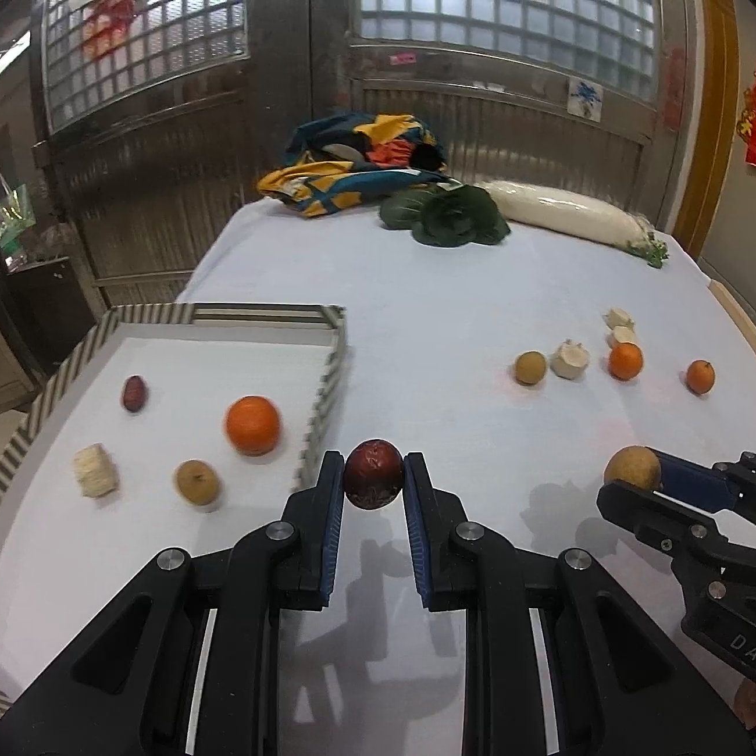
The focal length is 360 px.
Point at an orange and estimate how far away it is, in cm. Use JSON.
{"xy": [254, 426], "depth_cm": 18.9}
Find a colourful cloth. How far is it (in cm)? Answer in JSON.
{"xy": [351, 150], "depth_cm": 53.5}
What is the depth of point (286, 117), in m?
0.552
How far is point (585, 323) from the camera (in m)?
0.307
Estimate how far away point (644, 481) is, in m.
0.114
